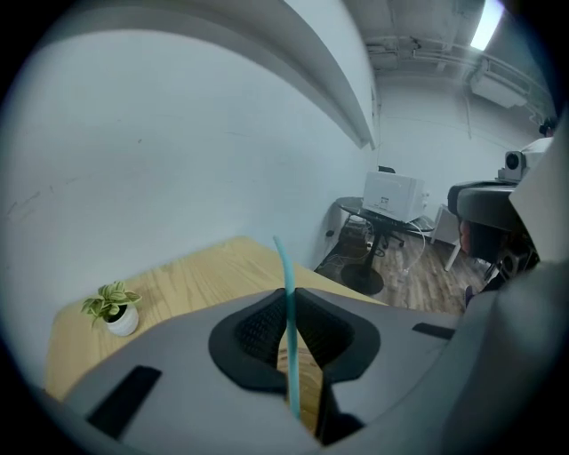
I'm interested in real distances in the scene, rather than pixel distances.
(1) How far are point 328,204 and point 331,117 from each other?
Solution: 625 millimeters
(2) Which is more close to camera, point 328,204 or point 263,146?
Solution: point 263,146
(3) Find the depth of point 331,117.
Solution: 711 millimeters
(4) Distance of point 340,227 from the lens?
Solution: 1572 millimeters
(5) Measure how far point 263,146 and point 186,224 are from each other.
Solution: 337 millimeters
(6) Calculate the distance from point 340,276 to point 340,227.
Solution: 629 millimeters
